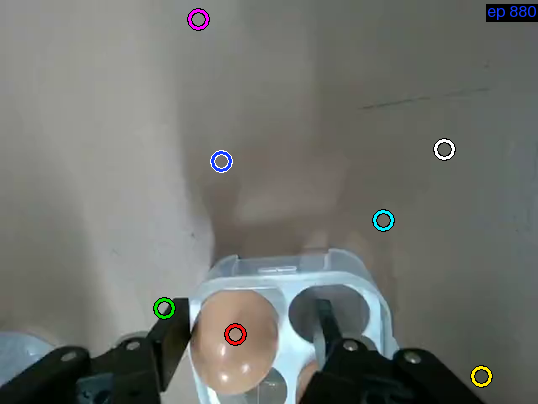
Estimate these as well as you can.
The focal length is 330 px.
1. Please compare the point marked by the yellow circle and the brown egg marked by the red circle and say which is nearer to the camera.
brown egg marked by the red circle
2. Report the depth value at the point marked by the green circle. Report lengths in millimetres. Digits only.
209
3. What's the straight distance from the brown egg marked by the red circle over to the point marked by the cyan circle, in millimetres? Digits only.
98
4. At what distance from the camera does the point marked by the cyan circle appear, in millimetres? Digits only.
179
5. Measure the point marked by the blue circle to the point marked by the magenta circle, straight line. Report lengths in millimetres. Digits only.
71
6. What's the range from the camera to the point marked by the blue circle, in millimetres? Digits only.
179
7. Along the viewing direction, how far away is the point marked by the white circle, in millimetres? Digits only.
166
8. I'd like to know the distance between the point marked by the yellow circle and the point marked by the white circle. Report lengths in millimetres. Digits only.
144
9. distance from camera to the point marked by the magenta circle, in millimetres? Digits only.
160
